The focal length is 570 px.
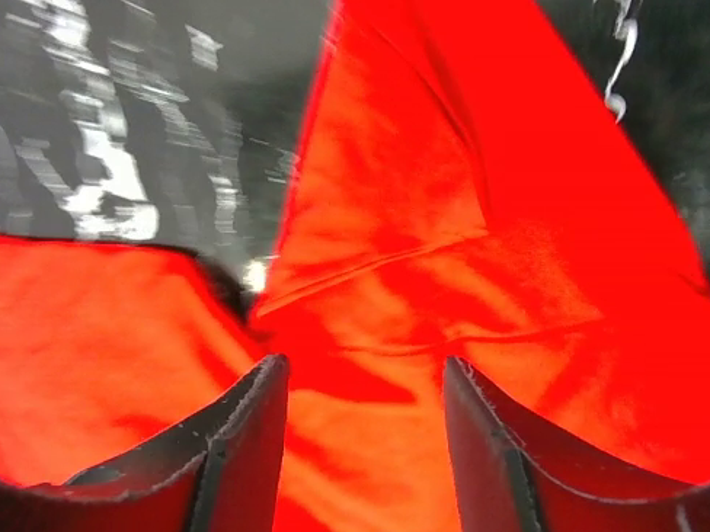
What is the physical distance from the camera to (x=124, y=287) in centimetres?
31.7

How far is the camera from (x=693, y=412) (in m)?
0.211

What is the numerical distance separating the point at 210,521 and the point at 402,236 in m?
0.175

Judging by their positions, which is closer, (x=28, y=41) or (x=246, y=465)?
(x=246, y=465)

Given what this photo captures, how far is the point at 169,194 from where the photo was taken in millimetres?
292

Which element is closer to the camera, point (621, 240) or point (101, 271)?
point (621, 240)

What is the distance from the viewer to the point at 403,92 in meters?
0.222

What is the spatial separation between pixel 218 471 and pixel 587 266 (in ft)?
0.579

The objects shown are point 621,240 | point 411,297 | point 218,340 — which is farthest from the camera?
point 218,340

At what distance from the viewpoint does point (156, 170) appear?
0.291 meters

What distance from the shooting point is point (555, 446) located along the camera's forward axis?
84mm

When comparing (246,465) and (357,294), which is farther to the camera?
(357,294)

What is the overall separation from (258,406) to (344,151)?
0.499 feet

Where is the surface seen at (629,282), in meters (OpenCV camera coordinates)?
(0.103, 0.006, 0.211)

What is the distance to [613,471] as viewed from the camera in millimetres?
72

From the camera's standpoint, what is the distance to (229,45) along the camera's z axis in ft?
0.845

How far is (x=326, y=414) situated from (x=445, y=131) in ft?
0.492

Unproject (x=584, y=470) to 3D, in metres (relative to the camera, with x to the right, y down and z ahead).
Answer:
(0.030, 0.027, 0.073)

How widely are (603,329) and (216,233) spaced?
0.184 metres

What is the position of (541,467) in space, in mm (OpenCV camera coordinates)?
(25, 27, 75)

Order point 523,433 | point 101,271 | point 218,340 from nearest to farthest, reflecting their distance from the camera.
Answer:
point 523,433
point 218,340
point 101,271

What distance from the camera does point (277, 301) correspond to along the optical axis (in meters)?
0.261

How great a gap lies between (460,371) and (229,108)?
0.186 metres
